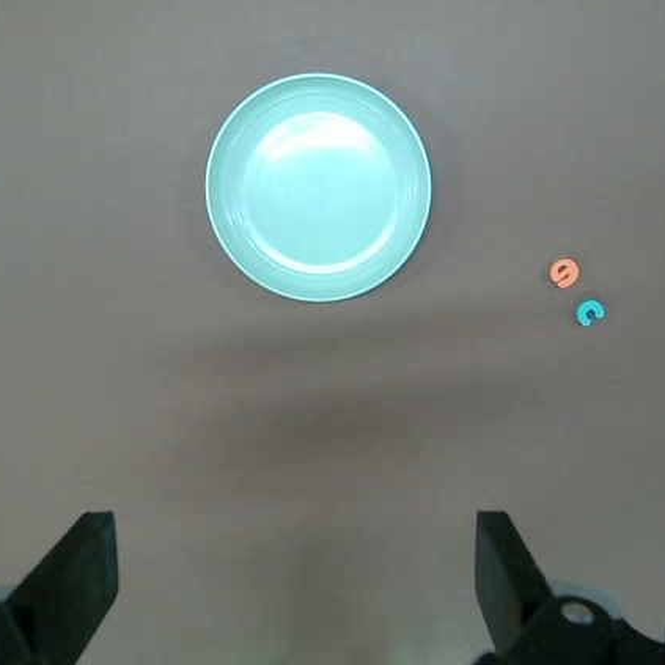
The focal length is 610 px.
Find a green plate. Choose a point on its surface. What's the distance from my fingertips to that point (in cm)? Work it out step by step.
Where the fingertips would meet: pixel (298, 525), depth ~ 16.4 cm
Green plate: pixel (318, 187), depth ~ 55.0 cm
Forward = object depth - fingertip depth = 55.0 - 16.4 = 38.6 cm
Right of the fingertips ~ -0.6 cm
Down from the fingertips ~ -15.9 cm
Total distance = sqrt(forward**2 + right**2 + down**2) = sqrt(38.6**2 + (-0.6)**2 + (-15.9)**2) = 41.8 cm
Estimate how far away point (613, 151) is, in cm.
54.6
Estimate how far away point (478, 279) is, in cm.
56.8
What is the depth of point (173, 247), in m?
0.568
